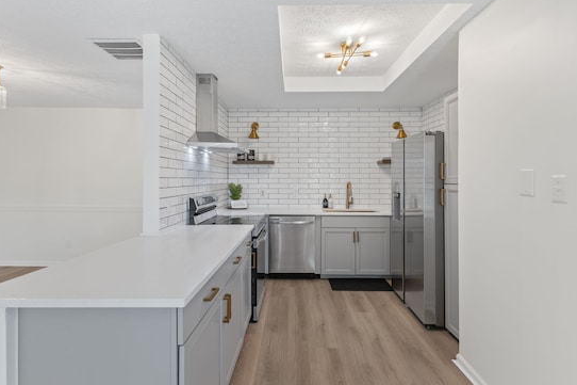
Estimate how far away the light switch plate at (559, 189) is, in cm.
159.7
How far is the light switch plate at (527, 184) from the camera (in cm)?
181.8
